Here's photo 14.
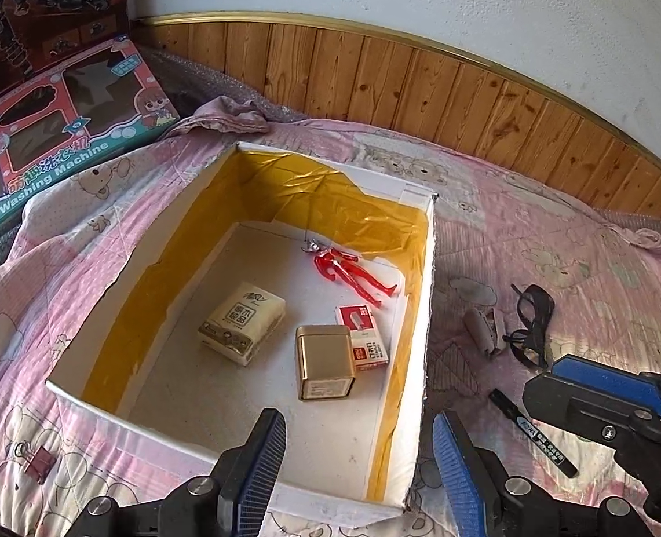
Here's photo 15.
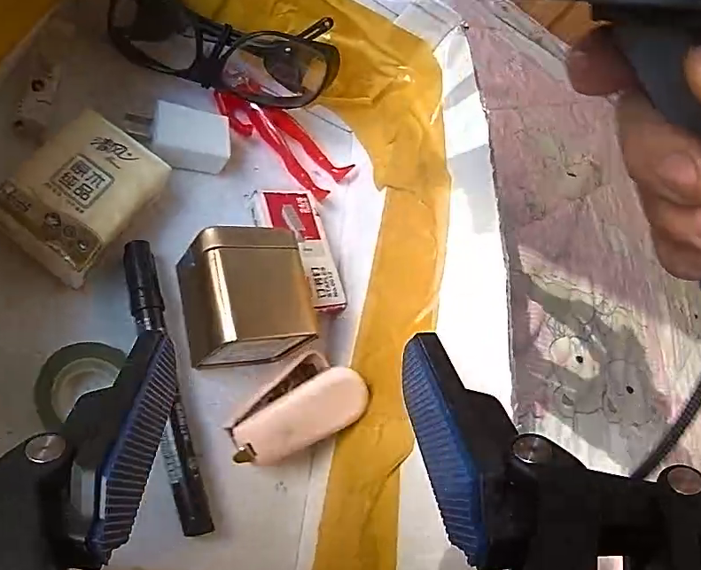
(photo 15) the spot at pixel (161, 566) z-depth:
20 cm
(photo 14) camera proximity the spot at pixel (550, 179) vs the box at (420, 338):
The box at (420, 338)
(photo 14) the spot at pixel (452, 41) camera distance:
55 cm
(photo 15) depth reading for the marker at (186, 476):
21 cm
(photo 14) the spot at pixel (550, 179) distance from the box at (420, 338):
68 cm
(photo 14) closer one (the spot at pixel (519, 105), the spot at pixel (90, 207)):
The spot at pixel (90, 207)
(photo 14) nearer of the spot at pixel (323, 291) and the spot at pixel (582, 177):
The spot at pixel (323, 291)
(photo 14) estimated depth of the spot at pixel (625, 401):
8 cm
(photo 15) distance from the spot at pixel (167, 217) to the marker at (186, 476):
13 cm
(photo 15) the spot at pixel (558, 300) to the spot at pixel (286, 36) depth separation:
14 cm
